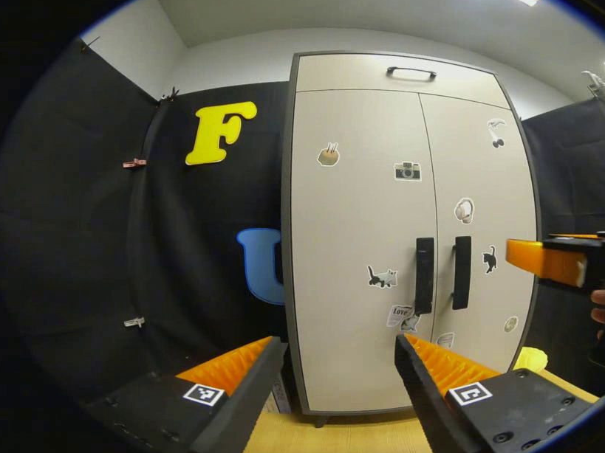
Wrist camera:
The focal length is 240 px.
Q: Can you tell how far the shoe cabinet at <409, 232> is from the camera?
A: approximately 38.3 centimeters
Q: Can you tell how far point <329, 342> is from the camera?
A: approximately 39.8 centimeters
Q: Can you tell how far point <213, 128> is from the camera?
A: approximately 86.4 centimeters
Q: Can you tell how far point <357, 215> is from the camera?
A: approximately 39.7 centimeters
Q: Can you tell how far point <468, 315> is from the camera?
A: approximately 35.6 centimeters
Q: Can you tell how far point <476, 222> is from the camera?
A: approximately 36.3 centimeters
